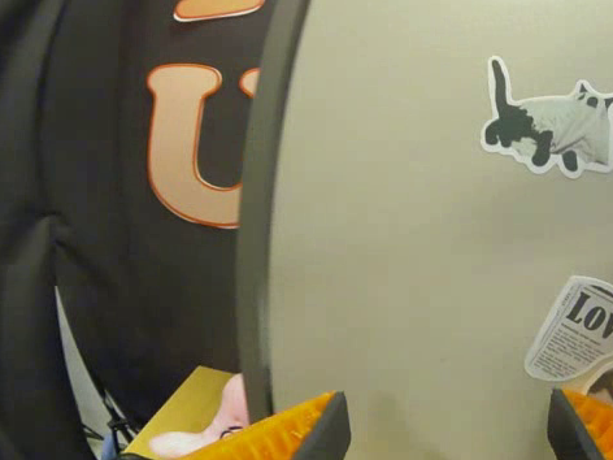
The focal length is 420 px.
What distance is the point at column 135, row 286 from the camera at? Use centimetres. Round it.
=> 81
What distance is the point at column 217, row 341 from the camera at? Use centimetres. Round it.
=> 81
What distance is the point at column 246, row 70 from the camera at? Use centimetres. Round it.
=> 71
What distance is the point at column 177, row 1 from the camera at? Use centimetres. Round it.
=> 71
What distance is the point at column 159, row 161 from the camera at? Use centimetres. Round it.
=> 76
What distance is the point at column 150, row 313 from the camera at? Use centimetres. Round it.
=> 82
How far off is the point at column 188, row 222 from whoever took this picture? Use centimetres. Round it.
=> 77
